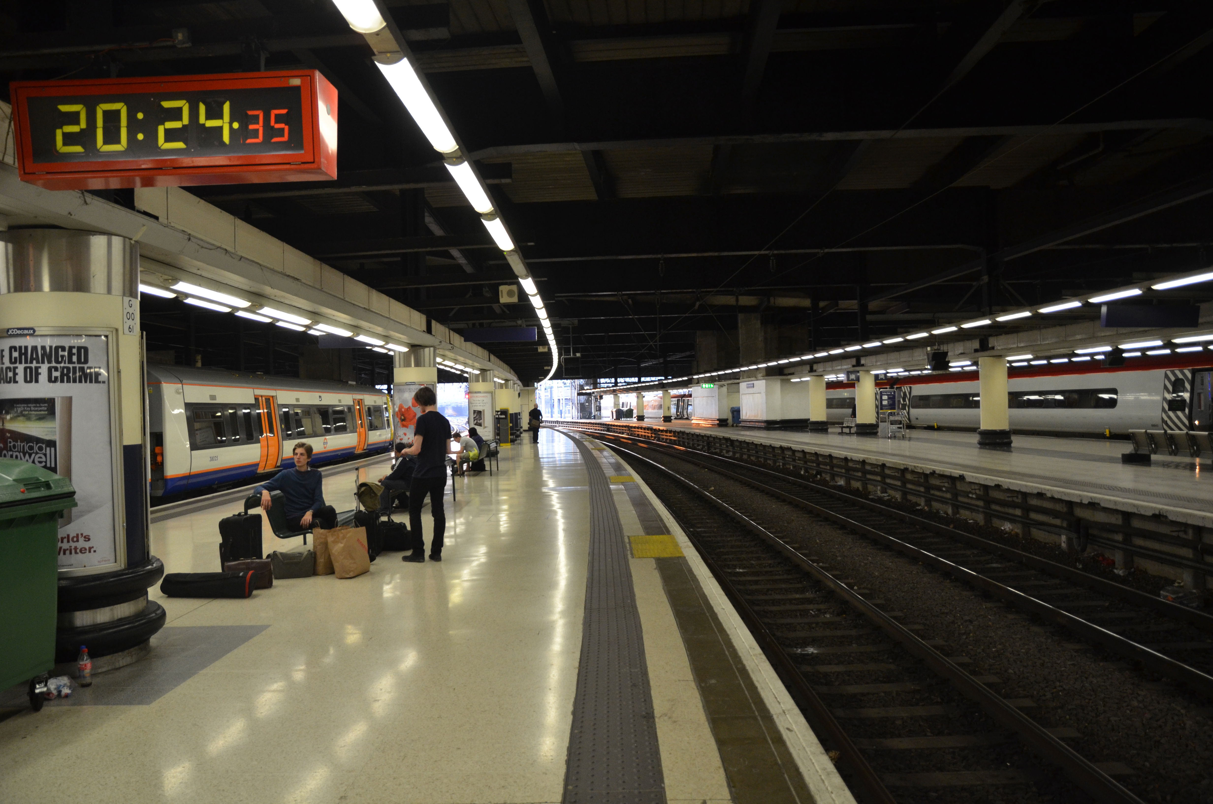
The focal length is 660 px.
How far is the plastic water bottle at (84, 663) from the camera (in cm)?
377.5
